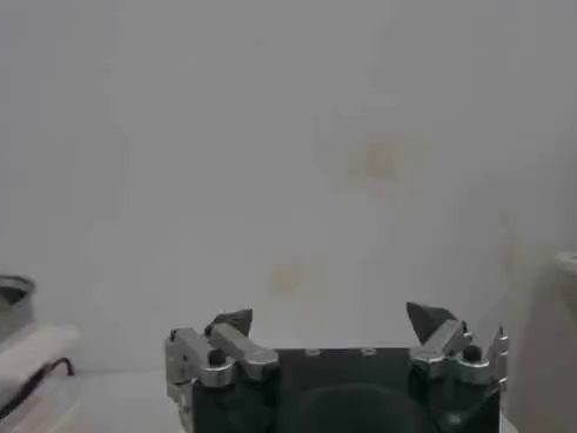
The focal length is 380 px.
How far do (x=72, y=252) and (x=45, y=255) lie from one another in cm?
4.2

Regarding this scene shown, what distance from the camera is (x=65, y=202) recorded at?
1.993 ft

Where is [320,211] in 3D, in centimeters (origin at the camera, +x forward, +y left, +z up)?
(60.9, -5.1, 0.8)

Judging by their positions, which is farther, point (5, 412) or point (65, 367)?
point (65, 367)

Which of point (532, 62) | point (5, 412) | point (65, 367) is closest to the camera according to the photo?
point (5, 412)

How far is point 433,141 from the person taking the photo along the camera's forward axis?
0.593 metres

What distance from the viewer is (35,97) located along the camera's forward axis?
587 mm

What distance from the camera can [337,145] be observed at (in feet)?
1.951

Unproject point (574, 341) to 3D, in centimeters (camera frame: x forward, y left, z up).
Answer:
(63.3, -50.3, -22.0)

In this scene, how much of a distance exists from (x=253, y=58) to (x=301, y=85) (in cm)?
8.1

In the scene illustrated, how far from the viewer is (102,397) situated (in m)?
0.568

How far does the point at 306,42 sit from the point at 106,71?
0.298 m

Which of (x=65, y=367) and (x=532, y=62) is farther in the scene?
(x=65, y=367)

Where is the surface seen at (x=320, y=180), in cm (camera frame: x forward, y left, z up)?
(60.2, -5.1, 5.6)

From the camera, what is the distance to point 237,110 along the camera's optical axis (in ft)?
1.930

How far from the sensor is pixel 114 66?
58.1cm

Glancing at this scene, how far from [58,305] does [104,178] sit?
220 mm

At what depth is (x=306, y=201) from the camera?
607mm

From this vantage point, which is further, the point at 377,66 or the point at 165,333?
the point at 165,333

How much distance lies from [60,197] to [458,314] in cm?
66.8

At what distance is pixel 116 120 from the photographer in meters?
0.591

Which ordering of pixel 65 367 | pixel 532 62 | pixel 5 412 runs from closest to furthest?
pixel 5 412 → pixel 532 62 → pixel 65 367

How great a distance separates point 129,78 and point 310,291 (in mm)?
426
